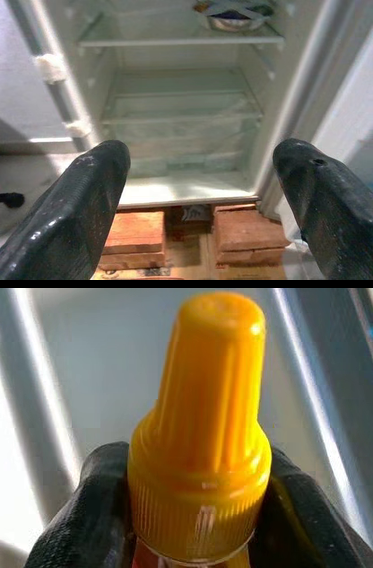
**The yellow cap seen at (199, 424) is how far from the camera? Report lengths in centimetres.**
5.9

**In three-dimensional space, how far apart are pixel (80, 494) and the yellow cap seen at (199, 424)? Report lengths in centimetres.**
2.6

**How far is pixel (164, 444) away from pixel (203, 314)? Report lengths in centimetres.**
2.2

**the depth at pixel (203, 314)? Report lengths in centimetres.**
5.9

**What's the range from the camera to pixel (293, 527)? Report lengths in centimetres.**
6.3

**I want to know how far pixel (133, 539) is from pixel (293, 527). Report lengths in centimetres.**
3.1

**I'd like to know the distance between pixel (273, 516) and pixel (185, 493). Report lengths in centimetres.**
1.9

**Please report the distance between the lens and pixel (273, 516). Report lengths in centimetres.**
7.0

